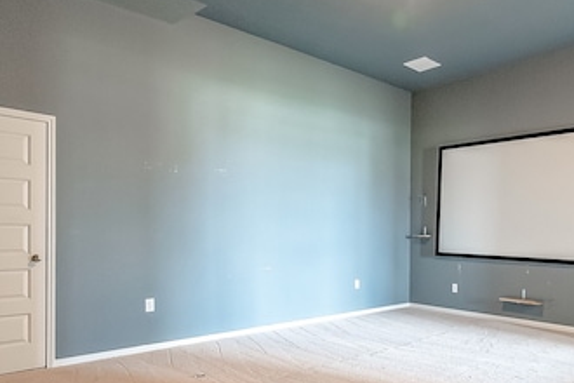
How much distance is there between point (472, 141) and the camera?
18.4 feet

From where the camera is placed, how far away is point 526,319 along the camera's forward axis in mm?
4791

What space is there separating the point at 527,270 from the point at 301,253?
2618mm

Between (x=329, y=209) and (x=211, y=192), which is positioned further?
(x=329, y=209)

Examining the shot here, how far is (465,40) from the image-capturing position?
15.4ft

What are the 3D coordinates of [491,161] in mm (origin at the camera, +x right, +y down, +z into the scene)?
(2517, -372, 5349)

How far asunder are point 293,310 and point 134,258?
71.5 inches

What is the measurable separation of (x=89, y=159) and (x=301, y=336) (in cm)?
249

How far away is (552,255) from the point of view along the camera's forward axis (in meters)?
4.63

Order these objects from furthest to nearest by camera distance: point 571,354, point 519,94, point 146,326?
1. point 519,94
2. point 146,326
3. point 571,354

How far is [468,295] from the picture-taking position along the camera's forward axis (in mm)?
5449

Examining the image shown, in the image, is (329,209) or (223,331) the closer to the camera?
(223,331)

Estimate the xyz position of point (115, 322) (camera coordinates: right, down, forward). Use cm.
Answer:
(-142, 114, 412)

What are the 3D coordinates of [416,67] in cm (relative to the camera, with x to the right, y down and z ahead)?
(160, -149, 555)

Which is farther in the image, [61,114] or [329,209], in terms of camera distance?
[329,209]

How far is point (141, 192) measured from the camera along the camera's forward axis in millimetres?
4350

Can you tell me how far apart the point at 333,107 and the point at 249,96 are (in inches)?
45.7

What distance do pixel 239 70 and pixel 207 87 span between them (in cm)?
41

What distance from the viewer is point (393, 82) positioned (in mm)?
6230

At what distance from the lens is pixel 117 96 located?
431 cm

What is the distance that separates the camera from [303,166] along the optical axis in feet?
17.7

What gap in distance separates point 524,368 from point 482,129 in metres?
3.18

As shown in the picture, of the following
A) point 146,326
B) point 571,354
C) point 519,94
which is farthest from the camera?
point 519,94
